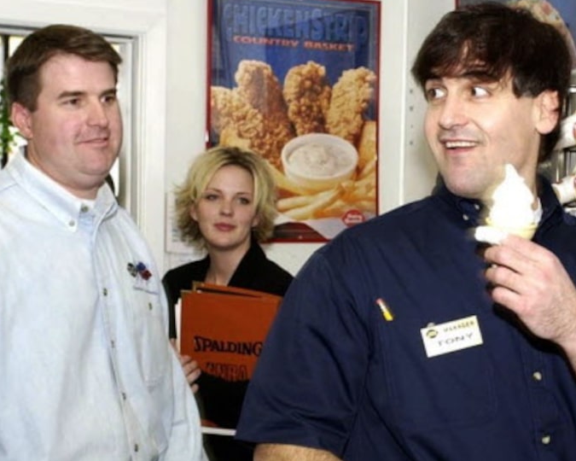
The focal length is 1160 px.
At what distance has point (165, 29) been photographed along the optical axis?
14.9ft

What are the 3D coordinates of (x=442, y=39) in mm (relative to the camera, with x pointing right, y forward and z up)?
(270, 2037, 333)

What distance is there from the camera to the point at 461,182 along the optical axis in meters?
1.98

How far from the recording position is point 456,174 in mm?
1978

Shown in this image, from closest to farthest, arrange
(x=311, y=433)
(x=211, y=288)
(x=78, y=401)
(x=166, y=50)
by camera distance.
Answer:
(x=311, y=433) → (x=78, y=401) → (x=211, y=288) → (x=166, y=50)

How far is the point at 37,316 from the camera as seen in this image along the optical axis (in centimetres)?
248

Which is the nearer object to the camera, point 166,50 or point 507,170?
point 507,170

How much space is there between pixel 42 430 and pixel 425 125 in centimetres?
104

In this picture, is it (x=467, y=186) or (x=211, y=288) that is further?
(x=211, y=288)

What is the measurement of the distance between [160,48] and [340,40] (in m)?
0.83

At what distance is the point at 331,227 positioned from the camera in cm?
491

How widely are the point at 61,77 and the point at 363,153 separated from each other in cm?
244

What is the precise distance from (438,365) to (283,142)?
3001mm

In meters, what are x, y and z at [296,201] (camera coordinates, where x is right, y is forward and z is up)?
(0.04, 4.83, 0.12)

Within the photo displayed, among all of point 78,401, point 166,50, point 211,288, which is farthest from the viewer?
point 166,50

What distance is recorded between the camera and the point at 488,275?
1757mm

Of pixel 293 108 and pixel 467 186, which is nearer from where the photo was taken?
pixel 467 186

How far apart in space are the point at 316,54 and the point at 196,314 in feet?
5.29

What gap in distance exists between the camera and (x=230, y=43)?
4.68 m

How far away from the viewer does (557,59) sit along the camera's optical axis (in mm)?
2127

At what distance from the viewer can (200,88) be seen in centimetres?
464

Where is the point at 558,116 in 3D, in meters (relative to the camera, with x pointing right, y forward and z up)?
(0.50, 2.15, 0.21)

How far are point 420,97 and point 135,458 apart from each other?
2.83 m
